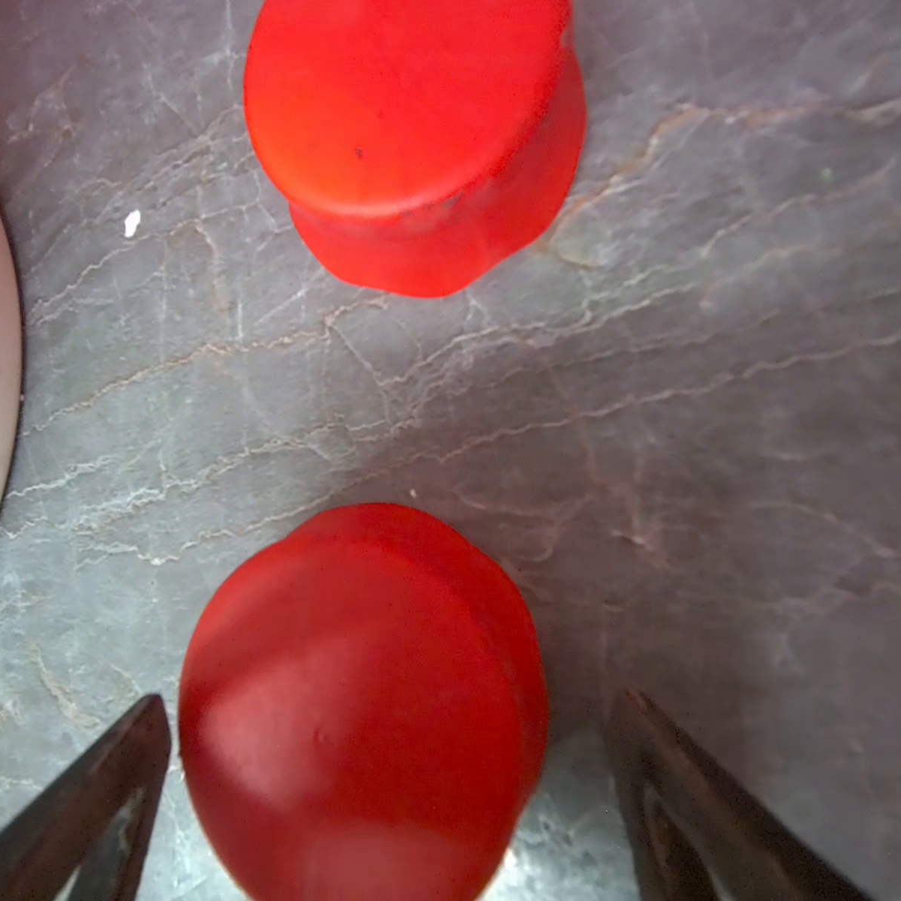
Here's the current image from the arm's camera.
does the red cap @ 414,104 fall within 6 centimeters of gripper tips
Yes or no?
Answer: no
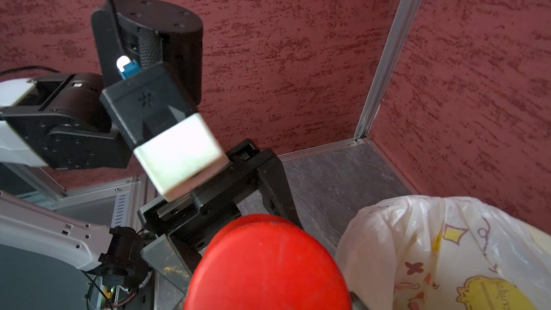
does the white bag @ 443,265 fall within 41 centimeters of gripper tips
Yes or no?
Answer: yes
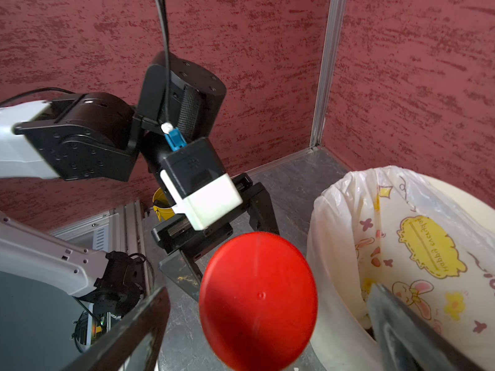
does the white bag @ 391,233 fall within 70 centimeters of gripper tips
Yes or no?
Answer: yes
